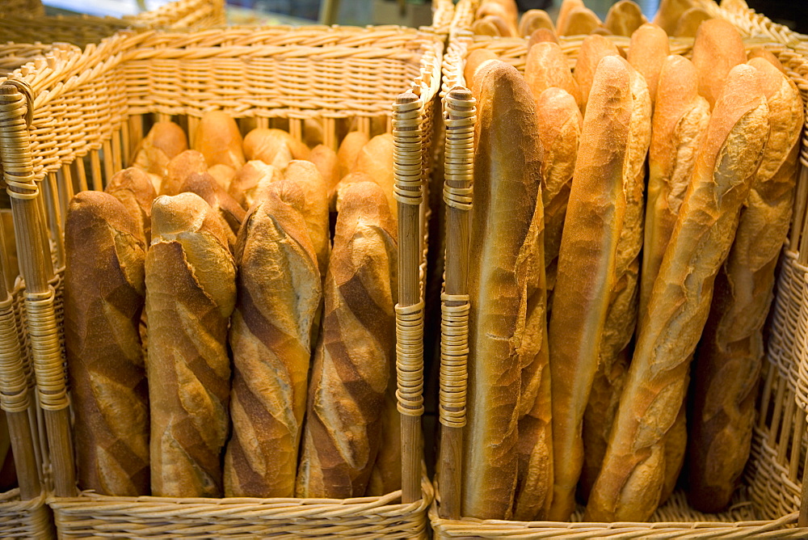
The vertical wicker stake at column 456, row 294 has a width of 2.2 cm.
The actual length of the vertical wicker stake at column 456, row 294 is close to 41.1 cm.
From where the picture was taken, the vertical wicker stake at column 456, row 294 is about 103.2 cm away.
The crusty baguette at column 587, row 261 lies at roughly 107.0 cm from the camera.
